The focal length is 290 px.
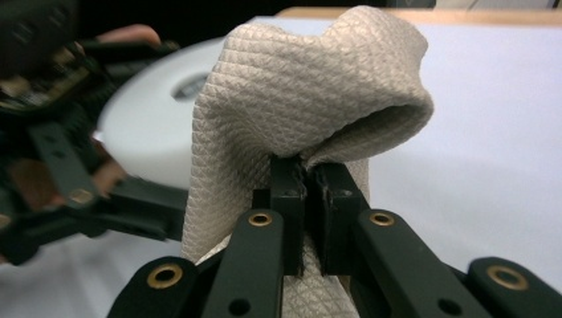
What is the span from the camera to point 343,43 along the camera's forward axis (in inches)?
2.67

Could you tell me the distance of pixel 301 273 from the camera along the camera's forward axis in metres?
0.079

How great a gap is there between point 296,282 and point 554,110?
0.808ft

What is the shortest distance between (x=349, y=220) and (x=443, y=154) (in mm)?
167

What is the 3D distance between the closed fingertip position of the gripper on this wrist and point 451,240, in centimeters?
11.0

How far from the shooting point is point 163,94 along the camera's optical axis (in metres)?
0.124

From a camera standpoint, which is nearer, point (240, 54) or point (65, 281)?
point (240, 54)

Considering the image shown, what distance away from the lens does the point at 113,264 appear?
21.7 cm

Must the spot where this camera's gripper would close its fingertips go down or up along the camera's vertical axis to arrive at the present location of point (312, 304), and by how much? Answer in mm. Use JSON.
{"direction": "down", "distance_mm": 30}

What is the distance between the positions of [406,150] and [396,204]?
0.169 feet

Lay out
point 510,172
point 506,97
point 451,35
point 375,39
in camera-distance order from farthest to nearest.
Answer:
point 451,35 → point 506,97 → point 510,172 → point 375,39

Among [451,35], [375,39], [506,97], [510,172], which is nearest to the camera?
[375,39]

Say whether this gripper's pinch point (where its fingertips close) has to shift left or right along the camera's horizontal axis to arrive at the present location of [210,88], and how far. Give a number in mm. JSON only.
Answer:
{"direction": "left", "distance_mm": 28}

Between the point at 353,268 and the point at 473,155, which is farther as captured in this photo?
the point at 473,155

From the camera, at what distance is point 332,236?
0.077 meters

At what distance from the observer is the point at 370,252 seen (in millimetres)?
64

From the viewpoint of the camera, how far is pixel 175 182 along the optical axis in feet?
0.376

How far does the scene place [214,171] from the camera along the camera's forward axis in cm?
8.5

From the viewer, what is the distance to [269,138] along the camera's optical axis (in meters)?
0.086

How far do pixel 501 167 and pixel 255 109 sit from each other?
0.190 meters

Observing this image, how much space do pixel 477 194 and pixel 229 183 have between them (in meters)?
0.166

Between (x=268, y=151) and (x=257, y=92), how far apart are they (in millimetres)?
25

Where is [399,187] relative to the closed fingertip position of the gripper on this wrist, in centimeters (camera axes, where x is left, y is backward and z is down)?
(-7.4, -8.6, 1.1)

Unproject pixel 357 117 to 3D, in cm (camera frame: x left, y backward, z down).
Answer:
(-2.0, -7.4, -1.1)

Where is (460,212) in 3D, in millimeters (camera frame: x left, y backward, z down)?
(-110, -174, 32)

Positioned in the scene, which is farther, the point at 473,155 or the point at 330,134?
the point at 473,155

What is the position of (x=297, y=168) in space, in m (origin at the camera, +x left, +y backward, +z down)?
(-0.006, -0.090, 0.003)
